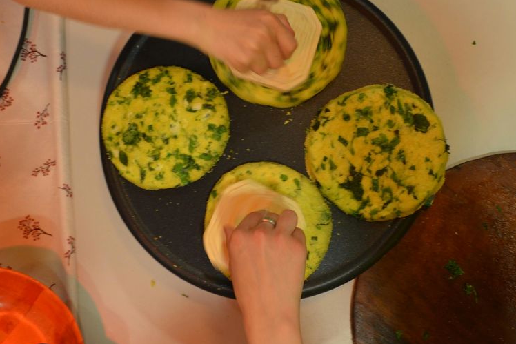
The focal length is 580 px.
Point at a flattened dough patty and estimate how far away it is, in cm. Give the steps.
Position in the image: (377, 152)
Endpoints: (306, 140), (445, 163)
Apparent size = √((445 − 306)² + (163 − 140)²) = 141 px
Real size ≈ 13.4 cm
Distance = focal length × real size / apparent size = 580 × 13.4 / 141 = 55.1 cm
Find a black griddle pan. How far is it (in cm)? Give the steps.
Position in the image: (261, 144)
Endpoints: (147, 248), (393, 25)
Apparent size = √((393 − 147)² + (248 − 25)²) = 332 px
Real size ≈ 33.5 cm
Distance = focal length × real size / apparent size = 580 × 33.5 / 332 = 58.5 cm
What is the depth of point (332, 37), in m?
0.55
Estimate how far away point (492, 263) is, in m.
0.59
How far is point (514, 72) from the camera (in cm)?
62.8
